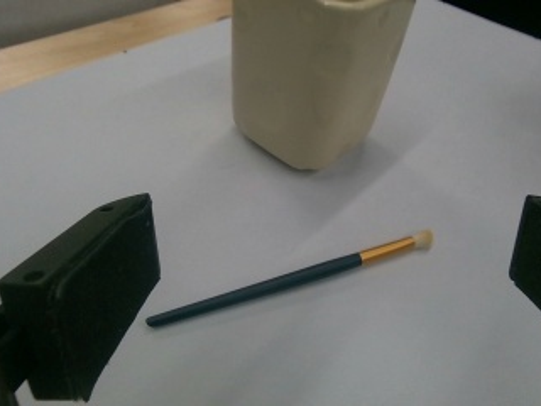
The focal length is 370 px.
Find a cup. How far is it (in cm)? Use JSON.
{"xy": [318, 76], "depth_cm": 18.6}
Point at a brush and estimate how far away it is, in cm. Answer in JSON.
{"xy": [276, 283], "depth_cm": 18.5}
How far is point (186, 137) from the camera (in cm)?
25.3
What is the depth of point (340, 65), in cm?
18.0
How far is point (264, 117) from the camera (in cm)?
22.6
